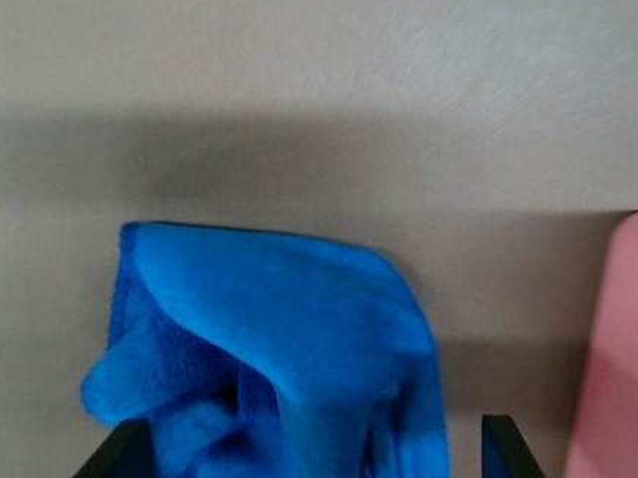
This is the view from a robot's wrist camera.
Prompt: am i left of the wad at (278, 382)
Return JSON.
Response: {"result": false}

